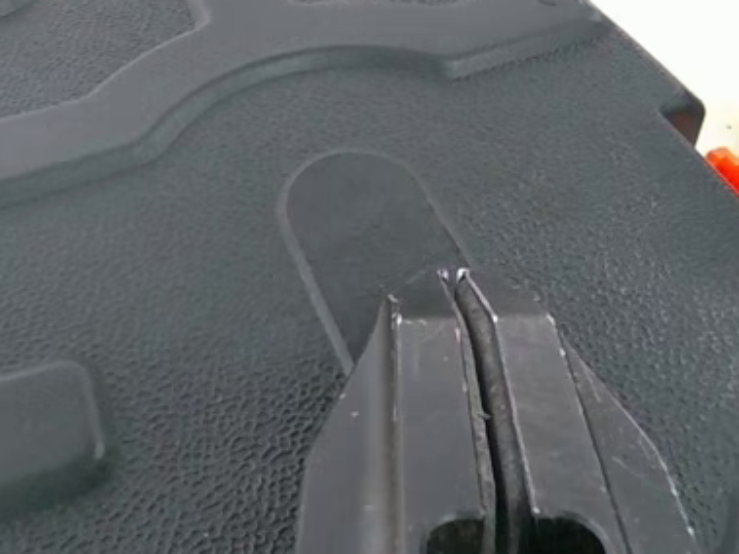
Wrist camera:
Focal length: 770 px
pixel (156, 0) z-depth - 16.0 centimetres
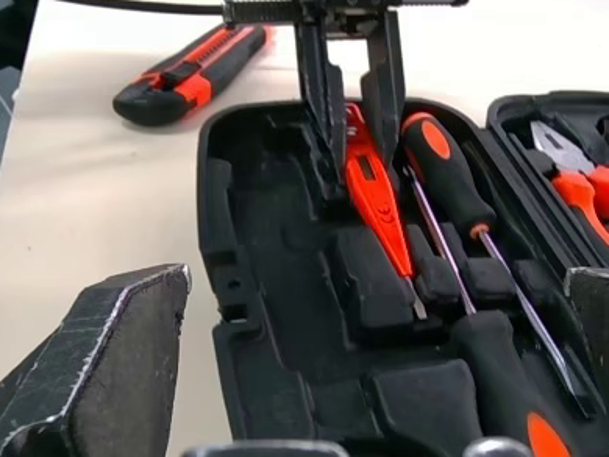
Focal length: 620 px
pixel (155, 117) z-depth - 33.0 centimetres
